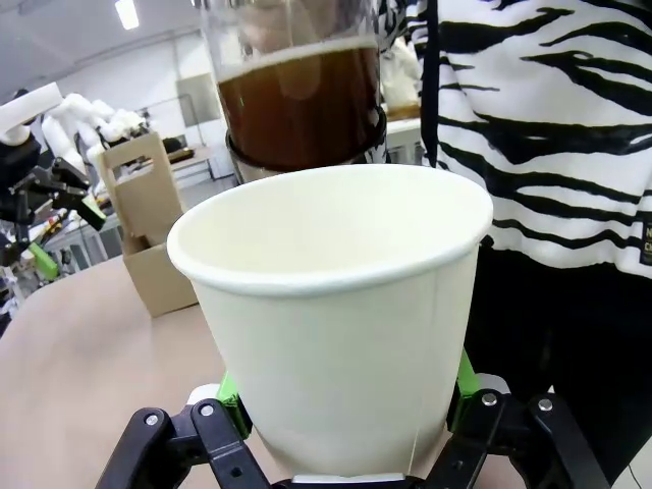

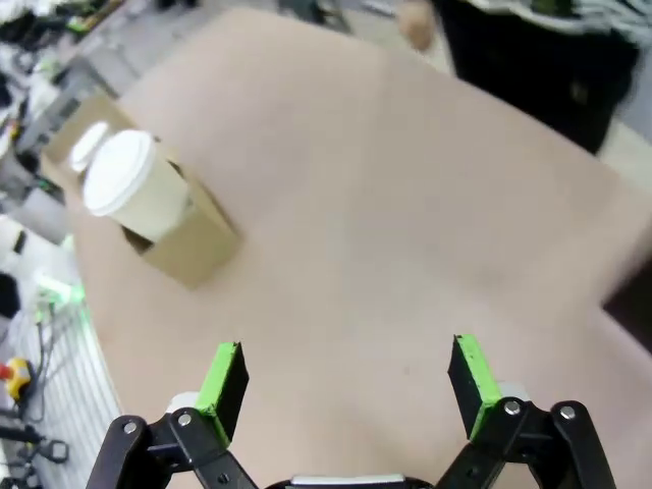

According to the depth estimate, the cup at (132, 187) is 30.8 cm from the camera.
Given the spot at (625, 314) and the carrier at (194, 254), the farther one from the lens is the carrier at (194, 254).
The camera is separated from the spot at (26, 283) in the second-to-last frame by 173.5 cm.
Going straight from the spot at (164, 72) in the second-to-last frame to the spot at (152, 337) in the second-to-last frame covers 612.4 cm.
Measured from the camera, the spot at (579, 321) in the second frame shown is 26.9 cm away.
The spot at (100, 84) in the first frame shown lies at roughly 478.2 cm from the camera.
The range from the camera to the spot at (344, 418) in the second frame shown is 30.8 cm.
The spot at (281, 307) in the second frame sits 37.6 cm from the camera.
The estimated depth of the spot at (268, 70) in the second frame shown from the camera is 58.3 cm.
